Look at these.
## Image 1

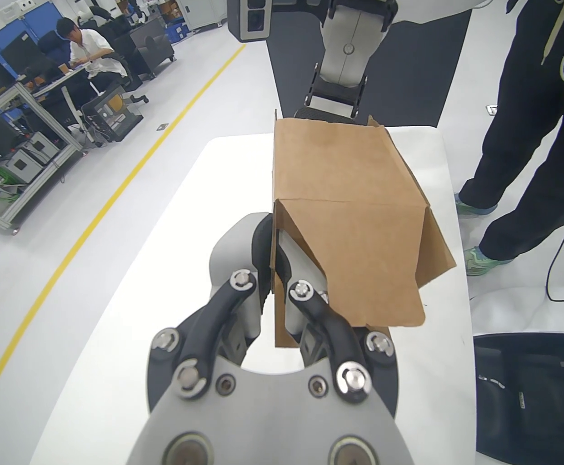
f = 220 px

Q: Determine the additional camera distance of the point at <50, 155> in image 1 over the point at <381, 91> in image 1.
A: about 116.9 centimeters
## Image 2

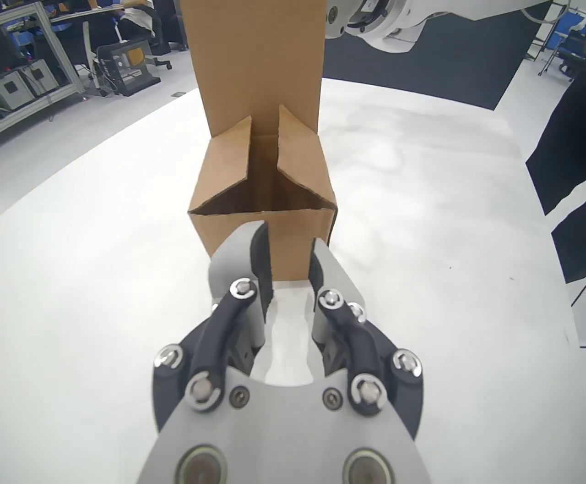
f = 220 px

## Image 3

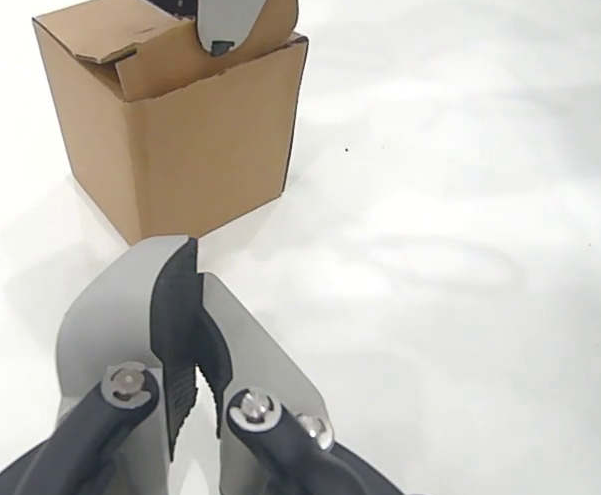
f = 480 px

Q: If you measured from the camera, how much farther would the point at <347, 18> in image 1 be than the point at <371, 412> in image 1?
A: about 11.9 centimeters
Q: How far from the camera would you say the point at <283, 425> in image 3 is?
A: about 8.1 centimeters
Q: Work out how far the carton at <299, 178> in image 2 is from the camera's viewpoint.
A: about 11.6 centimeters
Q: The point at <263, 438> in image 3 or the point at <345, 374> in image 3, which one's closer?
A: the point at <263, 438> in image 3
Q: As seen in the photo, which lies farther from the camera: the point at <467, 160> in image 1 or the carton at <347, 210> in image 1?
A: the point at <467, 160> in image 1
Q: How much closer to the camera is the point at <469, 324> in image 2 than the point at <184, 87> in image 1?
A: 265.2 centimeters
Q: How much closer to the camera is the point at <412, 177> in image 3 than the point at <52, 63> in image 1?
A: 159.8 centimeters
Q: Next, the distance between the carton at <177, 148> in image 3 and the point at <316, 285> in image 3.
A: about 8.6 centimeters
